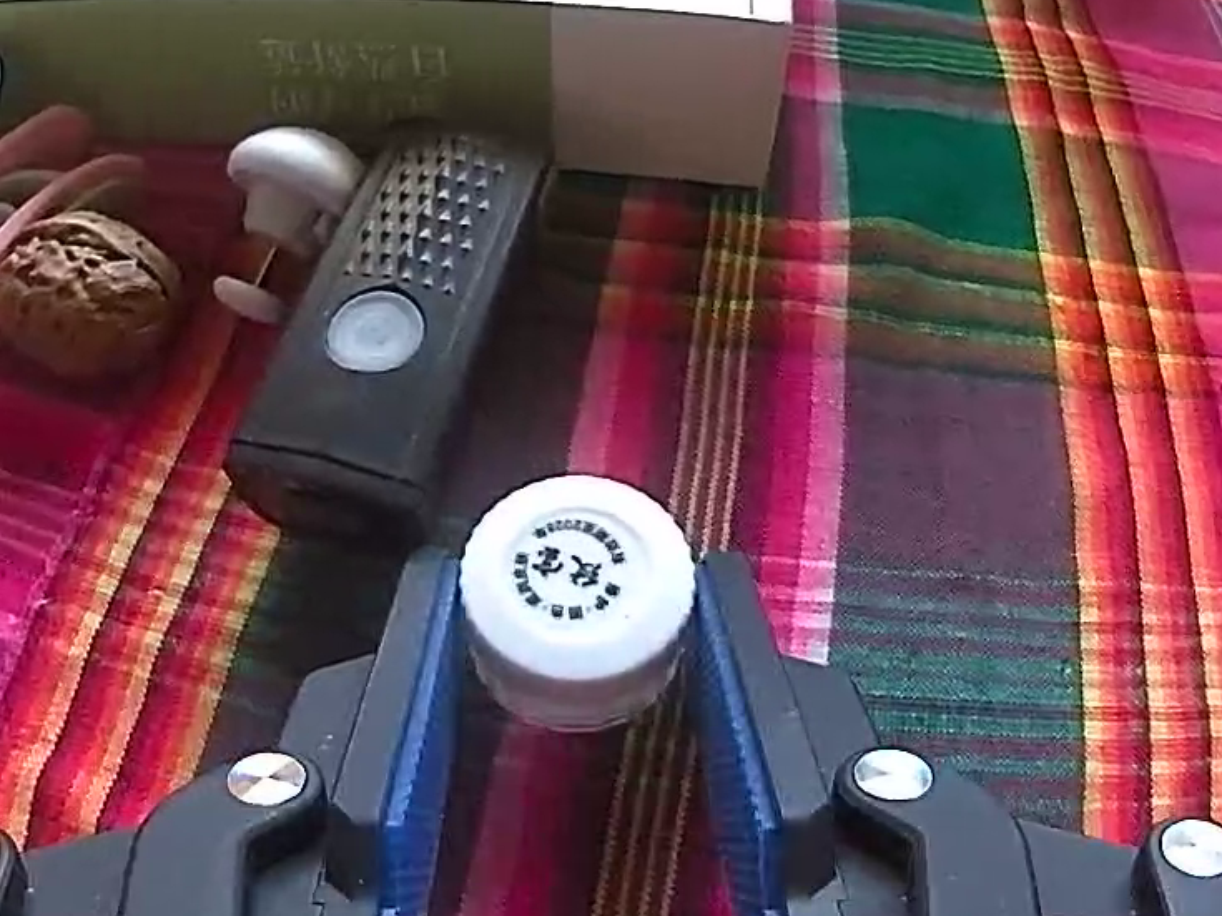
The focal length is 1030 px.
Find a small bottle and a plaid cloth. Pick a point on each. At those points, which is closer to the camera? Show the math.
Small bottle: at (576, 579), depth ≈ 11.3 cm
Plaid cloth: at (1176, 376), depth ≈ 15.3 cm
Comparison: 11.3 < 15.3
Closer: small bottle
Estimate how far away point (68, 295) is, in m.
0.139
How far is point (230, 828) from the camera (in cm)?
7.2
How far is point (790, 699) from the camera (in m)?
0.090
